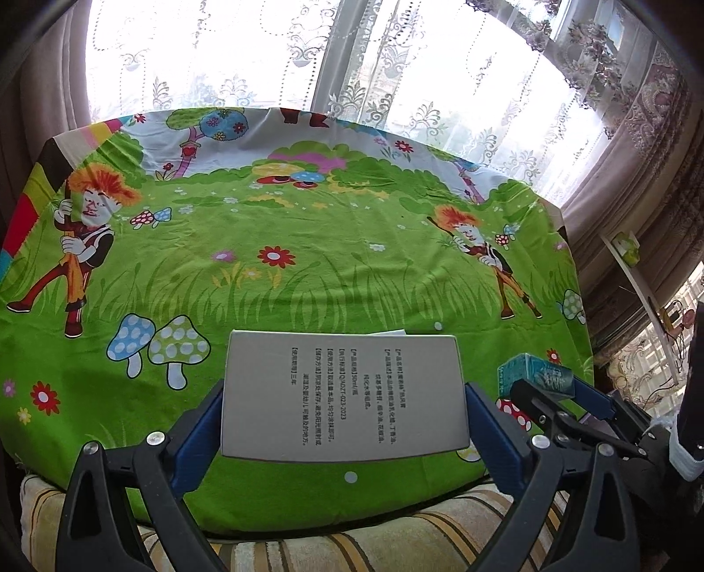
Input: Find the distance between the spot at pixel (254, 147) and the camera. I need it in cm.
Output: Approximately 43.1 cm.
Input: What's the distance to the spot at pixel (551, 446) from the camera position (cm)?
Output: 5.8 cm or so.
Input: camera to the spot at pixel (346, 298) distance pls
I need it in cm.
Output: Roughly 27.2 cm from the viewpoint.
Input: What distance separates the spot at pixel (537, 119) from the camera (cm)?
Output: Depth: 51.2 cm.
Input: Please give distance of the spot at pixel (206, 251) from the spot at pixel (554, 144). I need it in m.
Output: They're about 1.004 m apart.
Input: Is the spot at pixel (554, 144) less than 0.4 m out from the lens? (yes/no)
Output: no
